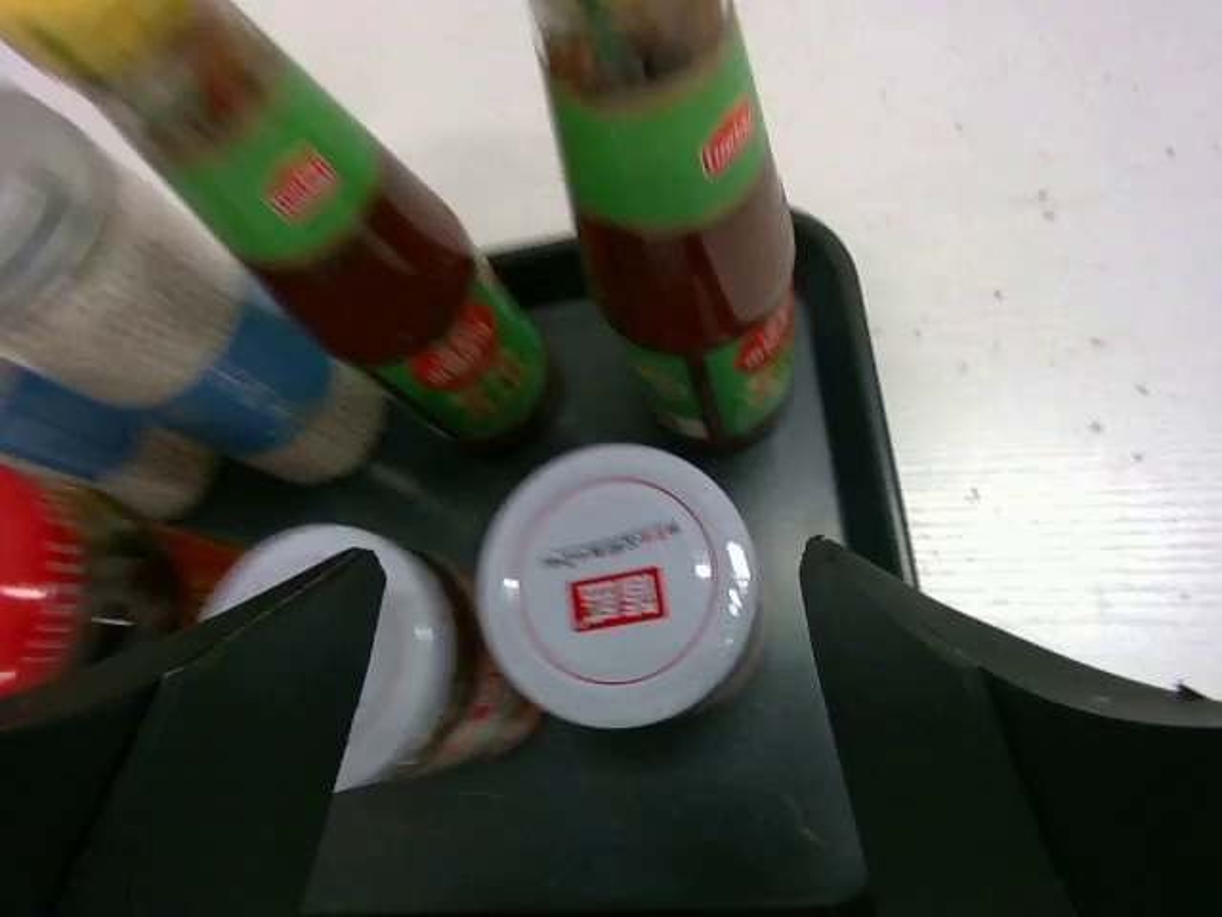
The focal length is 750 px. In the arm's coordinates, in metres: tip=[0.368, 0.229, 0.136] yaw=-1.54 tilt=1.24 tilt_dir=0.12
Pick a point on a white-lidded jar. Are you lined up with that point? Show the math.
White-lidded jar: pixel (617, 597)
Going straight down, the gripper lands at: (601, 572)
Offset right in the image ≈ 0.004 m
Offset up in the image ≈ -0.005 m
Image right, in the arm's axes = (cos(yaw), sin(yaw)) = (cos(-1.54), sin(-1.54)) = (0.031, -1.000)
Image up, in the arm's axes = (-sin(yaw), cos(yaw)) = (1.000, 0.031)
Move = offset right × image right + offset up × image up = 0.004 × (0.031, -1.000) + (-0.005) × (1.000, 0.031) = (-0.005, -0.004) m
New position = tip + move = (0.368, 0.229) + (-0.005, -0.004) = (0.363, 0.225) m
Distance to move = √((-0.005)² + (-0.004)²) = 0.006 m
Lined up (within 0.02 m)? 0.006 < 0.02, so yes
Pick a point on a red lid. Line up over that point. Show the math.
Red lid: pixel (41, 553)
Going straight down, the gripper lands at: (601, 572)
Offset right in the image ≈ -0.108 m
Offset up in the image ≈ 0.002 m
Image right, in the arm's axes = (cos(yaw), sin(yaw)) = (cos(-1.54), sin(-1.54)) = (0.031, -1.000)
Image up, in the arm's axes = (-sin(yaw), cos(yaw)) = (1.000, 0.031)
Move = offset right × image right + offset up × image up = -0.108 × (0.031, -1.000) + 0.002 × (1.000, 0.031) = (-0.001, 0.108) m
New position = tip + move = (0.368, 0.229) + (-0.001, 0.108) = (0.367, 0.337) m
Distance to move = √((-0.001)² + 0.108²) = 0.108 m
Lined up to begin with (within 0.02 m)? 0.108 ≥ 0.02, so no
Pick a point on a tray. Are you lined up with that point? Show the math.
Tray: pixel (715, 810)
Going straight down, the gripper lands at: (601, 572)
Offset right in the image ≈ 0.007 m
Offset up in the image ≈ -0.054 m
Image right, in the arm's axes = (cos(yaw), sin(yaw)) = (cos(-1.54), sin(-1.54)) = (0.031, -1.000)
Image up, in the arm's axes = (-sin(yaw), cos(yaw)) = (1.000, 0.031)
Move = offset right × image right + offset up × image up = 0.007 × (0.031, -1.000) + (-0.054) × (1.000, 0.031) = (-0.054, -0.009) m
New position = tip + move = (0.368, 0.229) + (-0.054, -0.009) = (0.314, 0.220) m
Distance to move = √((-0.054)² + (-0.009)²) = 0.055 m
Lined up (within 0.02 m)? 0.055 ≥ 0.02, so no
